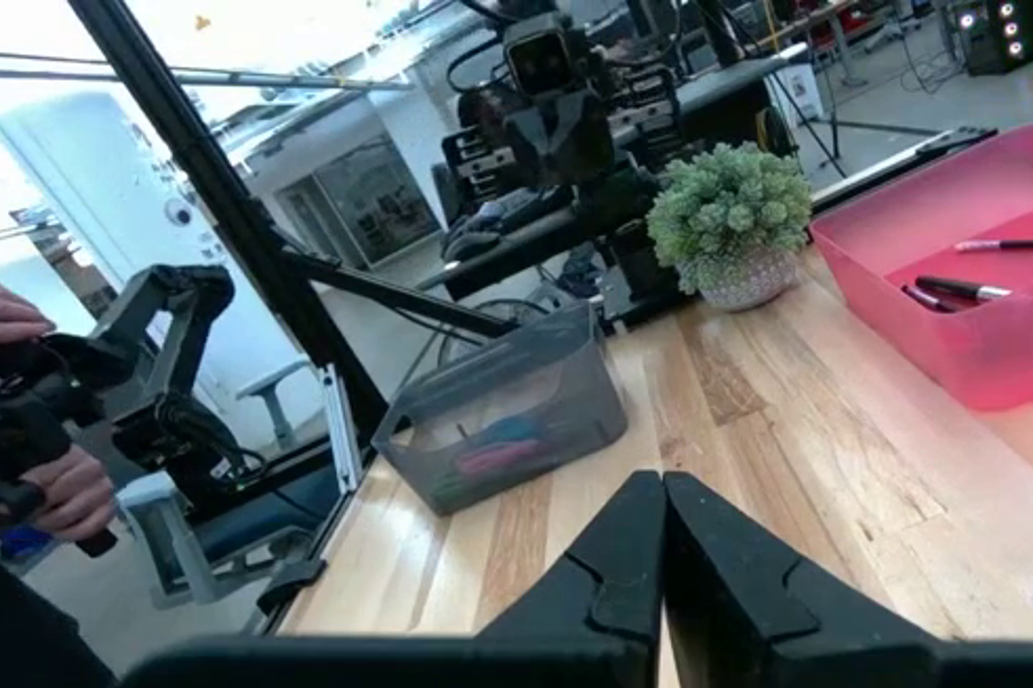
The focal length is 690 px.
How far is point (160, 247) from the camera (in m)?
3.957
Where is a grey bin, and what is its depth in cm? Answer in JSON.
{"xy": [524, 432], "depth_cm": 53.1}
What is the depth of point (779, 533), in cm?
36.2
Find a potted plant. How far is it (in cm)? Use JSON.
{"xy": [735, 203], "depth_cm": 57.0}
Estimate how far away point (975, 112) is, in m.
4.103
